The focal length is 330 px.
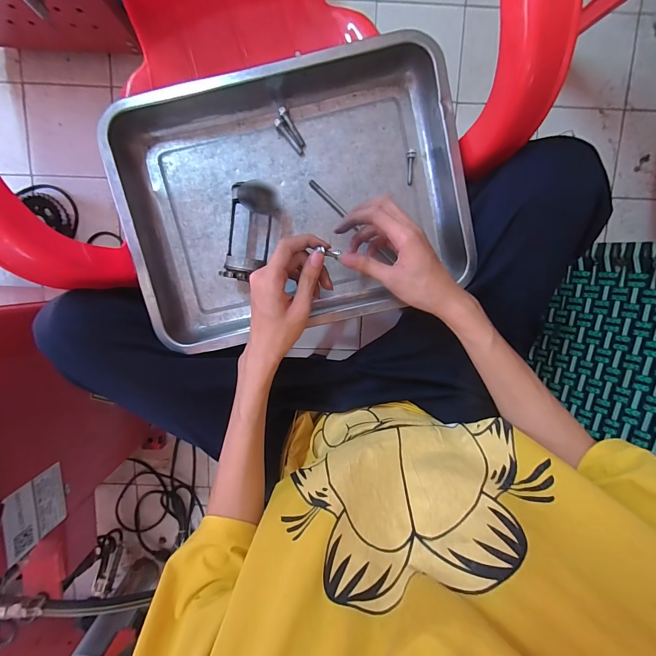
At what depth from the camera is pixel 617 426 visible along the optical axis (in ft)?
1.826

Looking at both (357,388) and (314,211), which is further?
(357,388)

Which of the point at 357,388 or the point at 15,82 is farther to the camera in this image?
the point at 15,82

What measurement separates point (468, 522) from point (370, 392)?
0.208 meters

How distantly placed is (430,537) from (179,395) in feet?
1.083

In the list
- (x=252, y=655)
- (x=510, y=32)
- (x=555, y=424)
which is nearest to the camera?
(x=252, y=655)

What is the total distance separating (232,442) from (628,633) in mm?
318

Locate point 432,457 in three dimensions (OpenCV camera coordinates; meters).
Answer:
(0.118, 0.147, 0.376)

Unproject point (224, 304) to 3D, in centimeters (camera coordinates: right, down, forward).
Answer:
(-13.6, -3.1, 43.8)

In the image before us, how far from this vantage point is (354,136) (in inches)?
16.22

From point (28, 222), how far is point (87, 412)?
0.403 metres

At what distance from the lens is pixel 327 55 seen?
1.176 ft

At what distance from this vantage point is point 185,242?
0.425 meters

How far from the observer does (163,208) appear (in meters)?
0.420

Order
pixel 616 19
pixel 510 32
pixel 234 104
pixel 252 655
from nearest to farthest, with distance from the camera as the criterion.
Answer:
pixel 252 655 < pixel 510 32 < pixel 234 104 < pixel 616 19

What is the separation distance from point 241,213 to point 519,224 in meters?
0.316

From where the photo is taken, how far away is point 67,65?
2.544ft

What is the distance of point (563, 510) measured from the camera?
0.257 m

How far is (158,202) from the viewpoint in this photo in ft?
1.369

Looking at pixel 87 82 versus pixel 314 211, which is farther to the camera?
pixel 87 82

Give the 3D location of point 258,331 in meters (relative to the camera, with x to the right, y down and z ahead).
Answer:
(-0.073, 0.004, 0.348)

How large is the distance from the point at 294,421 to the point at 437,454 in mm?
194

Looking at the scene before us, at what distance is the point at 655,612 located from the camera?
0.187 m
